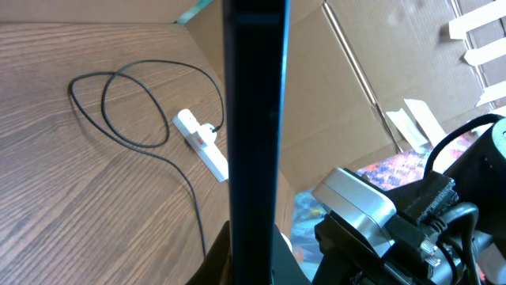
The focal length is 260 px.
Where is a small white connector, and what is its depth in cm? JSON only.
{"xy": [199, 135], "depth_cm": 60.7}
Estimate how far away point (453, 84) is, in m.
0.851
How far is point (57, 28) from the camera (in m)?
0.461
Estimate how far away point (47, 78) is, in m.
0.403
